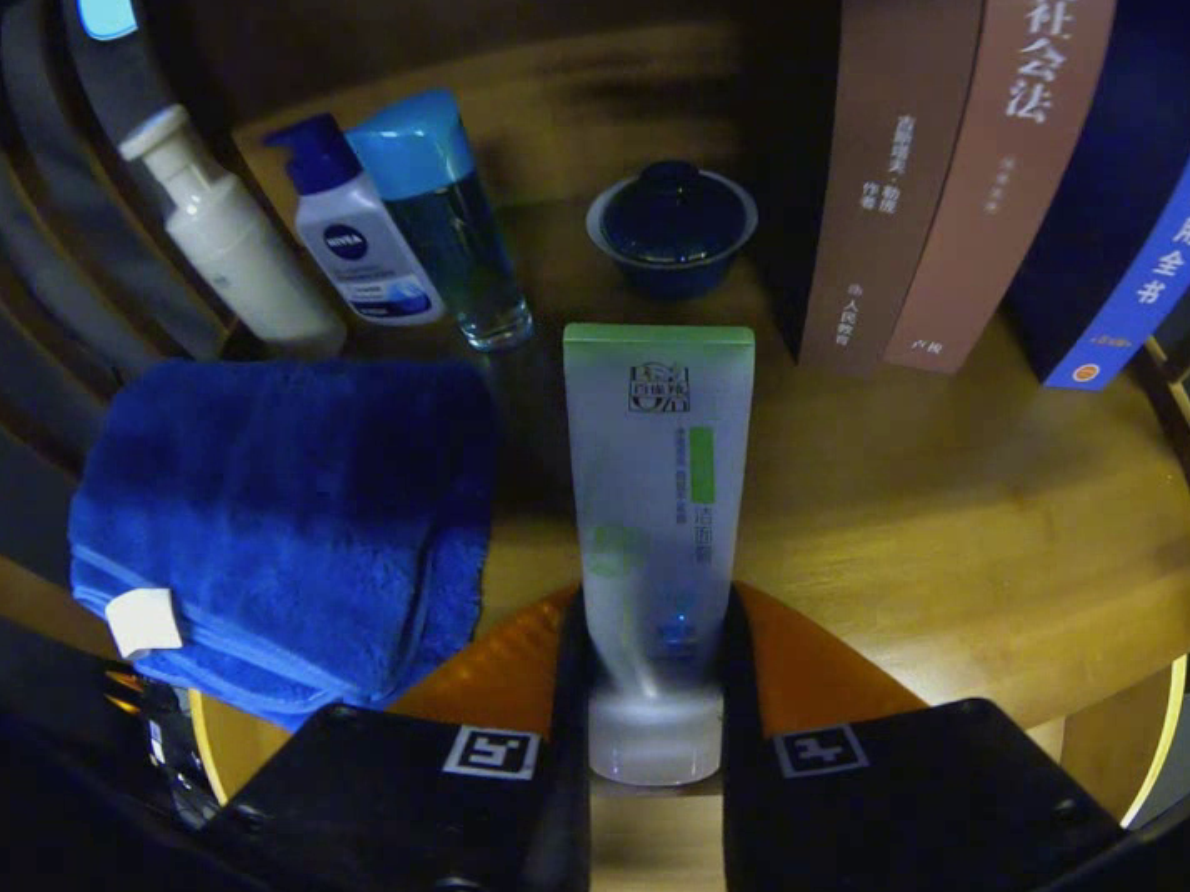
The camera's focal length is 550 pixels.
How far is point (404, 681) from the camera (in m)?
0.134
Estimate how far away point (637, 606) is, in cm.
10.7
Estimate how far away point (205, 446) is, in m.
0.149
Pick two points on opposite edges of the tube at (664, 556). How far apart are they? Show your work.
True size ≈ 3.1 cm
Opposite edges: (580, 556), (735, 556)
Size in the image = 735 - 580 = 155 px
